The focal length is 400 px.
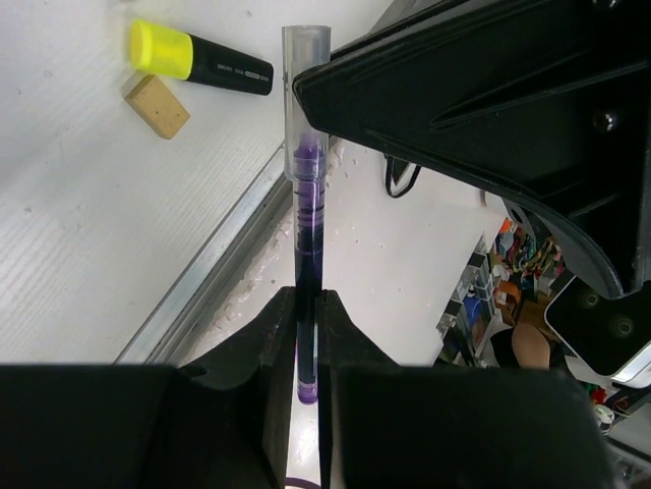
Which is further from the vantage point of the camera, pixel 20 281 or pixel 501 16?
pixel 20 281

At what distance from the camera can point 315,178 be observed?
0.115 meters

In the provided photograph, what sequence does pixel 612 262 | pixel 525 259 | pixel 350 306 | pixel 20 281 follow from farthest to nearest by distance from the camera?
pixel 525 259 > pixel 350 306 > pixel 20 281 > pixel 612 262

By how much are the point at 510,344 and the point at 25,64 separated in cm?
112.4

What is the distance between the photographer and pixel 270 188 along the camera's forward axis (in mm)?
346

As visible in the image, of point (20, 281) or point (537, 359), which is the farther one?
point (537, 359)

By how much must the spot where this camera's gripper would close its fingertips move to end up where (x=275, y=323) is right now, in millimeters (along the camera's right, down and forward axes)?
(-7, 2, -43)

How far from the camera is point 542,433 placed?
0.031m

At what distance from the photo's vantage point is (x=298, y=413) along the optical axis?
452 mm

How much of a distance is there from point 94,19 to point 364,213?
1.046 ft

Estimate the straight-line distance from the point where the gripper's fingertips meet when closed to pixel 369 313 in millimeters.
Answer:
410

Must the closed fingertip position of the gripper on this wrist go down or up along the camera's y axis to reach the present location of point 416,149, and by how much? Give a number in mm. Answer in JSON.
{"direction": "up", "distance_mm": 44}

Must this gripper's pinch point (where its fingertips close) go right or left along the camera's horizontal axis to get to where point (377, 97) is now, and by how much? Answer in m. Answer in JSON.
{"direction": "right", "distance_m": 0.020}

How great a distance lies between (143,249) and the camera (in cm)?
26.9

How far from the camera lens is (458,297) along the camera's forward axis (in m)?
0.822

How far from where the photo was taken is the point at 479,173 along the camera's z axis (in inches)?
4.42

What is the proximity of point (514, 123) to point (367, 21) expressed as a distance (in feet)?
1.087

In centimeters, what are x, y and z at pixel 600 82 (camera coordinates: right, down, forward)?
(7.1, -4.3, 10.0)

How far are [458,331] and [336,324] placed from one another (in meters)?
0.830

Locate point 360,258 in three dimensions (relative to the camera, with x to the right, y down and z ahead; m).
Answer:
(0.048, 0.009, 0.487)

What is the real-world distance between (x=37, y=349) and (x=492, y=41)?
275mm

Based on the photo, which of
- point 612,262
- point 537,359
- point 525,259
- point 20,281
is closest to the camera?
point 612,262

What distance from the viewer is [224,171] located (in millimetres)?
302

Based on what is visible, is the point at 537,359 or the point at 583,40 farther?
the point at 537,359

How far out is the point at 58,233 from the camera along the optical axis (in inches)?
8.86

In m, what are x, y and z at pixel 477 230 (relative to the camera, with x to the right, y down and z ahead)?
(0.323, -0.041, 0.820)

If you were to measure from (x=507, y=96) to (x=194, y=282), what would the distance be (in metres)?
0.266
